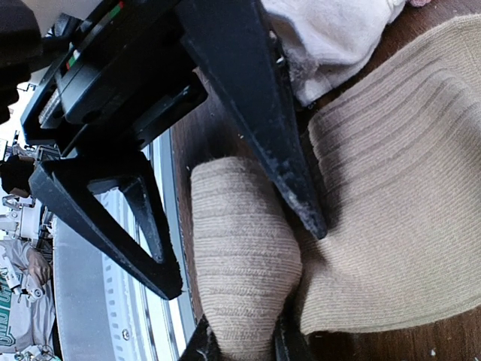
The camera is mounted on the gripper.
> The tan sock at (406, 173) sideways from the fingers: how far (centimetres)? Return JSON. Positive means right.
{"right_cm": 4.6}
